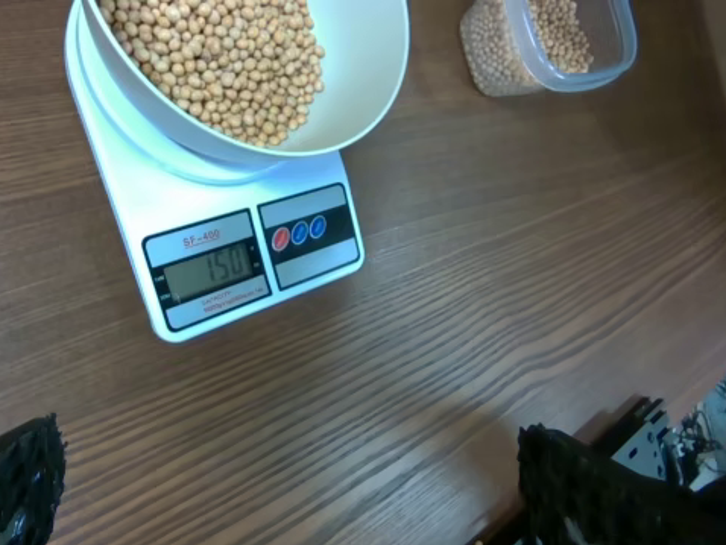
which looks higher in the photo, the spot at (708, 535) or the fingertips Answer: the fingertips
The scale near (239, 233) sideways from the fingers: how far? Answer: left by 3.8 cm
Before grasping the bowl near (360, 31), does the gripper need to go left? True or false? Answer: false
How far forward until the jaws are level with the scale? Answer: 20.4 cm
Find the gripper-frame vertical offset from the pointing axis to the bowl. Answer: up by 7.4 cm
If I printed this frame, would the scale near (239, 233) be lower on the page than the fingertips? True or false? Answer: false
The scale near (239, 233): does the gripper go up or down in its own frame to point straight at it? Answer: down
